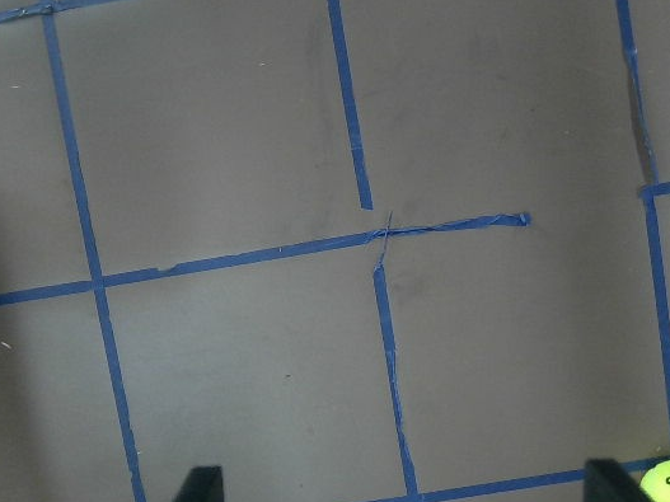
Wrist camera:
(1) If I drew a straight line from point x=504, y=331 to point x=366, y=275, how long would it be in cm? Number only.
Solution: 12.9
(2) Range to point x=366, y=275 in cm? Number only.
Solution: 51.1
(3) Estimate the distance that separates point x=636, y=238 and point x=361, y=402. I need it in cm. Number only.
Solution: 27.6
(4) How far away does point x=636, y=238 sit from the point where this was shot in cm? Number only.
Solution: 49.6
(5) Along the viewing direction, how far away is point x=361, y=402 in cm? Number only.
Solution: 51.9
